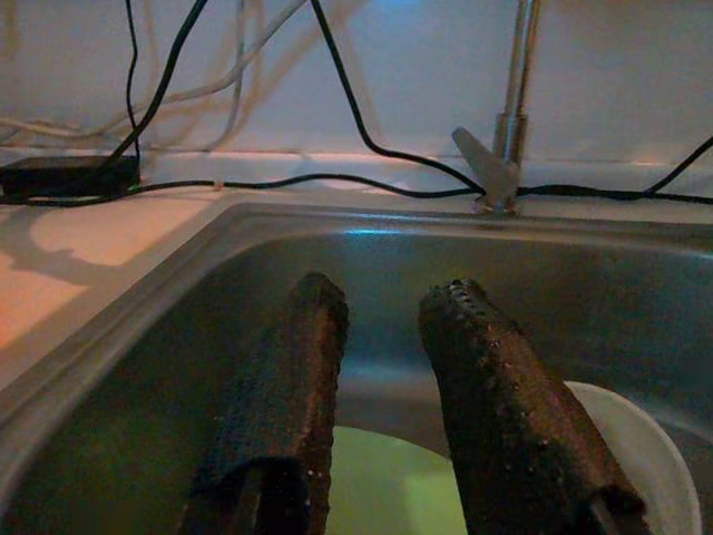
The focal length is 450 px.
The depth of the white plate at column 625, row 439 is 29.7 cm.
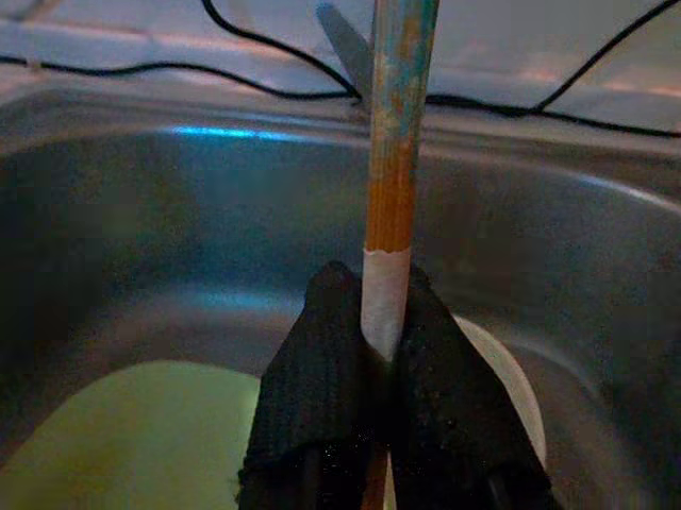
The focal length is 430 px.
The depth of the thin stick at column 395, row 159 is 6.6 cm.
